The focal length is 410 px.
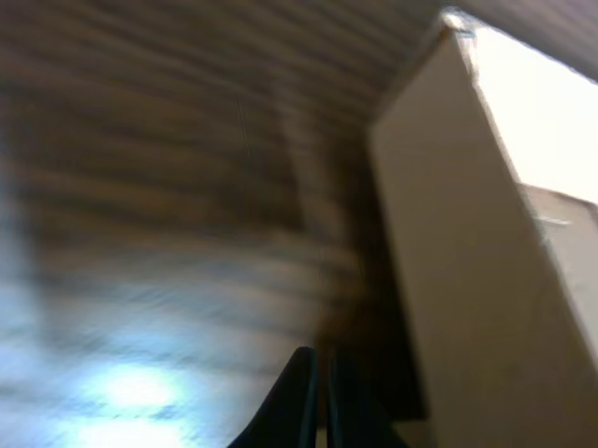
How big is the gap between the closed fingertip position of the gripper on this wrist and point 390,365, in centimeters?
7.0

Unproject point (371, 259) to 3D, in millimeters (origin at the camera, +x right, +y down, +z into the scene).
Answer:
(26, 13, 142)

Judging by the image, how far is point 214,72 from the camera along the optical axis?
0.361 feet

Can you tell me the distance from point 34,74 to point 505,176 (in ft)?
0.35

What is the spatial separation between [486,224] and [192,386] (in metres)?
0.10

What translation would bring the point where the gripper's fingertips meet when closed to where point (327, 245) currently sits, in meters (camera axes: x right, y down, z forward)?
(0.005, -0.027, 0.039)

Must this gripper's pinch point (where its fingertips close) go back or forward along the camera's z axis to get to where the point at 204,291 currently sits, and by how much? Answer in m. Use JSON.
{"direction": "forward", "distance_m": 0.027}

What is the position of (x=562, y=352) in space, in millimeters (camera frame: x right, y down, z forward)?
(43, 21, 63)

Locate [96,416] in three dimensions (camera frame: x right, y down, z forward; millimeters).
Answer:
(-57, 55, 117)

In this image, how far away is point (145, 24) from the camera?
0.10 meters

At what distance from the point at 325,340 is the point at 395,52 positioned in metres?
0.10

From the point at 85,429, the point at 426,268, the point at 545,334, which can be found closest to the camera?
the point at 545,334

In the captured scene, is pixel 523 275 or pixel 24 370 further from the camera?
pixel 24 370

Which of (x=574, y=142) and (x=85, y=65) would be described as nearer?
(x=85, y=65)

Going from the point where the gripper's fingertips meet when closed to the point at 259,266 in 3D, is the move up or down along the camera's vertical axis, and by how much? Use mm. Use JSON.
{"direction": "up", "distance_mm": 21}

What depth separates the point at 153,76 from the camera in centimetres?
10.5

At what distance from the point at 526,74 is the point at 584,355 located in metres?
0.08

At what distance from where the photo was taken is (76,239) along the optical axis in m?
0.11

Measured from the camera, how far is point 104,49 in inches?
3.92

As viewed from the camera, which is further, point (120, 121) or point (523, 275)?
point (120, 121)

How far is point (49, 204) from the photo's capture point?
102 millimetres

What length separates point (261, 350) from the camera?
13.3 centimetres

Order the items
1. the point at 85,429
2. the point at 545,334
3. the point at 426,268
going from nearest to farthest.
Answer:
1. the point at 545,334
2. the point at 426,268
3. the point at 85,429

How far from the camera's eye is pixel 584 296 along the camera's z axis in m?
0.13

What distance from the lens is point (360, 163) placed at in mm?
133

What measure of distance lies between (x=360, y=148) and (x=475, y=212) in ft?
0.19

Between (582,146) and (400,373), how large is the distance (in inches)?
4.20
